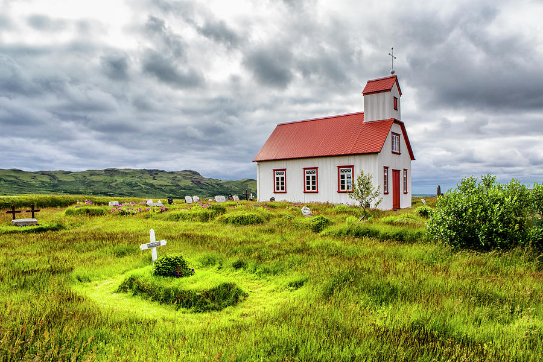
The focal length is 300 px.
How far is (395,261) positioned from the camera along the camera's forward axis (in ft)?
27.1

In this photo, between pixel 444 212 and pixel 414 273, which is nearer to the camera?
pixel 414 273

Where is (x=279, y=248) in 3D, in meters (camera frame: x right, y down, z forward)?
(0.24, 2.11, 9.55)

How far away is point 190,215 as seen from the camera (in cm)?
1823

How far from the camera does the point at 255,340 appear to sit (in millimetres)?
4012

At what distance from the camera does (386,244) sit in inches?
412

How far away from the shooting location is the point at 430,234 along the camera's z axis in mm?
11172

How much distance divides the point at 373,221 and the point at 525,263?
23.5 feet

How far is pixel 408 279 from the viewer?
6.60 meters

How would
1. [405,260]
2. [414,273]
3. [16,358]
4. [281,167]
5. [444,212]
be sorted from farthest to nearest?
[281,167] → [444,212] → [405,260] → [414,273] → [16,358]

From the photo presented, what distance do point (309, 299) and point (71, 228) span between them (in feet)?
45.5

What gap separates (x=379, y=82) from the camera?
26.8 m

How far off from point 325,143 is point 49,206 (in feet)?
79.8

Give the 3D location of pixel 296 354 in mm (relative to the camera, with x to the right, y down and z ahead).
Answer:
(310, 2151, 3779)

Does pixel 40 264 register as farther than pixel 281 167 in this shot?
No

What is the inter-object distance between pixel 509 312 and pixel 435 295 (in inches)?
45.9

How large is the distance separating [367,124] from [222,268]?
2265cm

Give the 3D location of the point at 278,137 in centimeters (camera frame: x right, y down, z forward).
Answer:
(72, -457, 3181)

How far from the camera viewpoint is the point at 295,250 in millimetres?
9398

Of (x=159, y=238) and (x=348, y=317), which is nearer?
(x=348, y=317)

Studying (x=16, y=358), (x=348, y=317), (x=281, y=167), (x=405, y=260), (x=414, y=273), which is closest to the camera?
(x=16, y=358)

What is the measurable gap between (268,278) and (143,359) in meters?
4.01

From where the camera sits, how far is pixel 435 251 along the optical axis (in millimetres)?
9531
